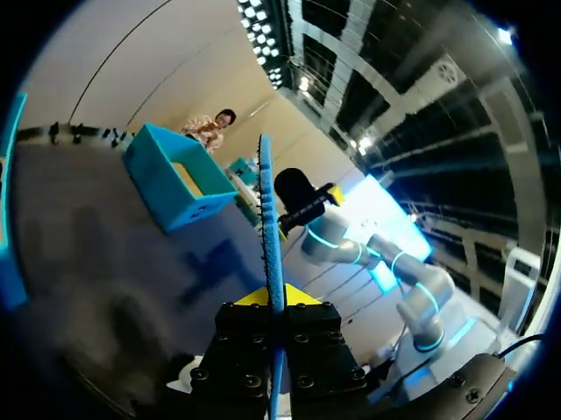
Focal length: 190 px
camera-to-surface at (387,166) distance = 4.96 metres.
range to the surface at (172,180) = 0.40 metres.
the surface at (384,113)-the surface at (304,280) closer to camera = The surface at (304,280).
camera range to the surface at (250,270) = 0.71 metres.
